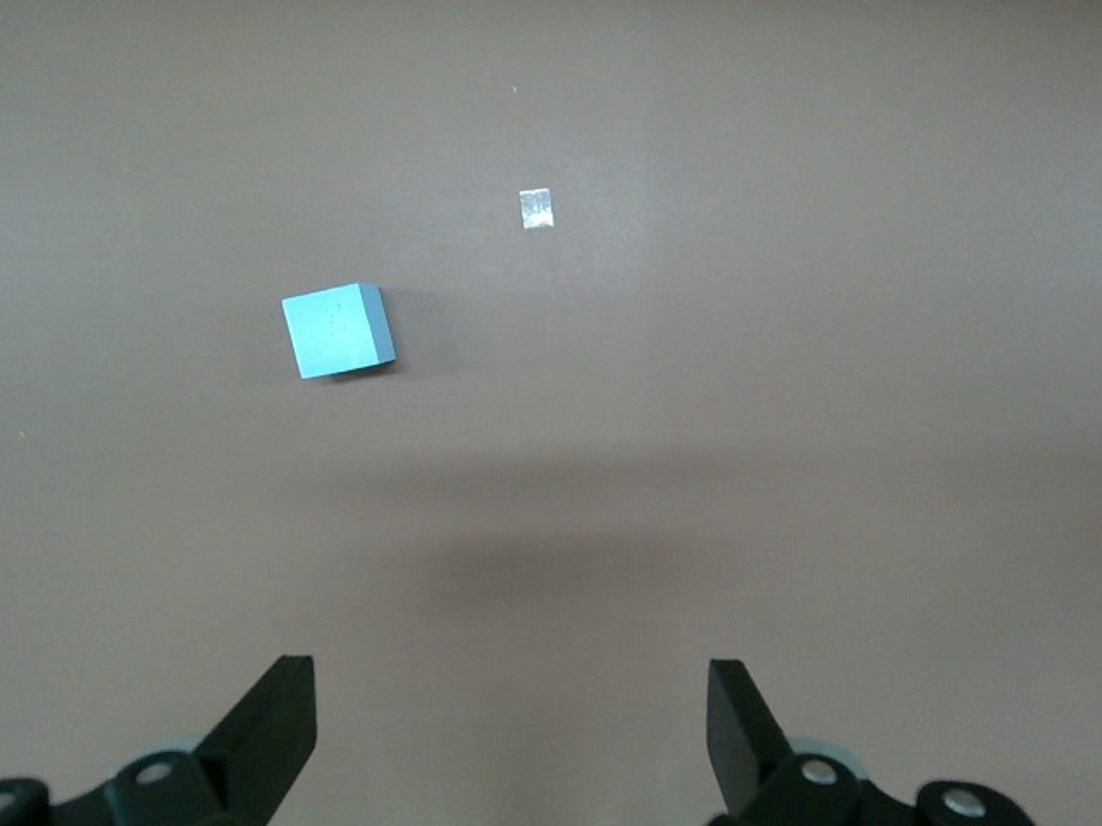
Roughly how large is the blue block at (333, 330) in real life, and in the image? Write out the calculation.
Physical size: about 7.1 cm
Endpoints: (292, 340), (386, 319)
Size in pixels = sqrt((386 - 292)^2 + (340 - 319)^2) = 96 px
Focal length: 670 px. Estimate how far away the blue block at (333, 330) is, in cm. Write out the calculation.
Depth = focal length * physical size / size in pixels = 670 * 7.1 / 96 = 49.6 cm
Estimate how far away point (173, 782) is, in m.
0.102
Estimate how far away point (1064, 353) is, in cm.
54.1
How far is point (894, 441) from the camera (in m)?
0.553
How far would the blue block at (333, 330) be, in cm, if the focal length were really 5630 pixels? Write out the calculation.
Depth = focal length * physical size / size in pixels = 5630 * 7.1 / 96 = 416.4 cm
